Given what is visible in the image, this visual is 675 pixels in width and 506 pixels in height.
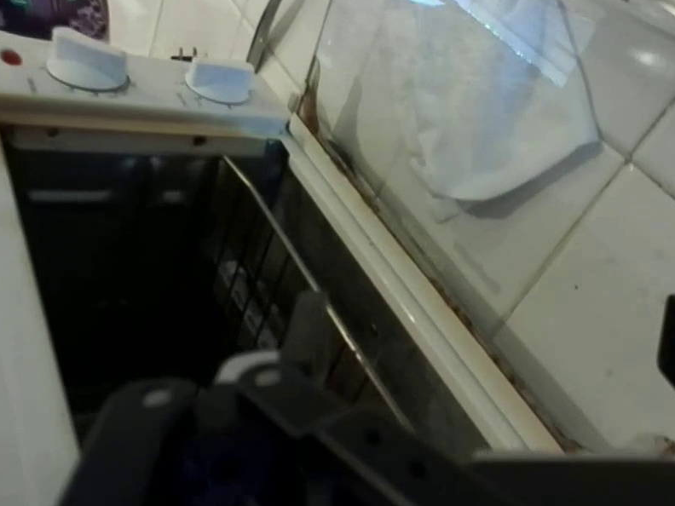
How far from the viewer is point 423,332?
11.54 inches

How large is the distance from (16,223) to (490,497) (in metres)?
0.237

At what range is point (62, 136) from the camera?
32.2cm

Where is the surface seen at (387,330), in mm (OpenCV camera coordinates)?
(27, 41, 333)

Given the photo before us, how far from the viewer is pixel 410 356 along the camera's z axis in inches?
12.61

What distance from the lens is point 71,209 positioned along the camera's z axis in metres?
0.349

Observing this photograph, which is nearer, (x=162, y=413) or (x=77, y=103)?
(x=162, y=413)

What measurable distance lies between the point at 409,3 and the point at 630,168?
0.498ft

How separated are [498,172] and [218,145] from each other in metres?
0.166

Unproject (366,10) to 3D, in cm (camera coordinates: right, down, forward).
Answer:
(1.7, -14.3, 36.7)

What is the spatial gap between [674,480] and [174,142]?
0.311 m

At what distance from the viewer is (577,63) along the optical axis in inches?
9.87

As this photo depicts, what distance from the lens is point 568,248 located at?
265 millimetres

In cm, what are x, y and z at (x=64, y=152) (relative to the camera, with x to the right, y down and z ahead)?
(-13.8, -5.1, 32.6)

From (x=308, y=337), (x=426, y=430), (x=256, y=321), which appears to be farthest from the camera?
(x=256, y=321)

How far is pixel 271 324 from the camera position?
0.357 metres

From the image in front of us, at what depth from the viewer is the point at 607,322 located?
0.828 feet

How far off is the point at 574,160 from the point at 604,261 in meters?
0.045

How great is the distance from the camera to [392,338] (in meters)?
0.331

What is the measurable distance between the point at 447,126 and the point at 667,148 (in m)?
0.101

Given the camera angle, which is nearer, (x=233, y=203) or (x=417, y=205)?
(x=417, y=205)

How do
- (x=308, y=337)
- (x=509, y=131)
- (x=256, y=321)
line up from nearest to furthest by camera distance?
(x=308, y=337) < (x=509, y=131) < (x=256, y=321)

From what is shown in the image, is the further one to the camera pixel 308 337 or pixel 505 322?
pixel 505 322
